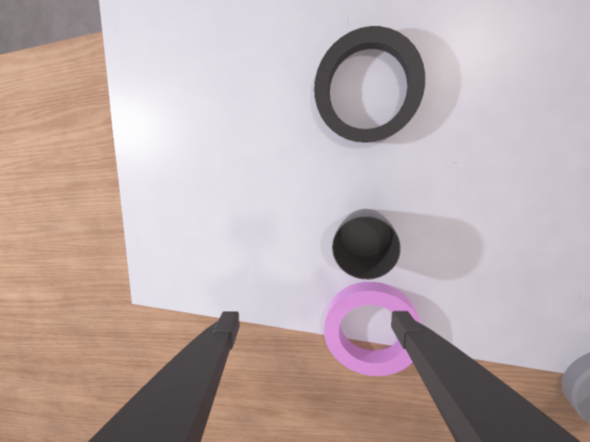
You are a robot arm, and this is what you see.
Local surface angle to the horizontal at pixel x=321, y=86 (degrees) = 0 deg
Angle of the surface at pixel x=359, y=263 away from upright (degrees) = 6 deg
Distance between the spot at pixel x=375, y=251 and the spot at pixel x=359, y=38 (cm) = 21.4 cm
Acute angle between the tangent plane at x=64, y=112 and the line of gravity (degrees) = 90 deg
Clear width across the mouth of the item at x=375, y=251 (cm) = 6.2 cm
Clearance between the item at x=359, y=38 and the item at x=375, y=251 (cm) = 6.8 cm
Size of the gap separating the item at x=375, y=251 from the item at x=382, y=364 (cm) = 3.1 cm
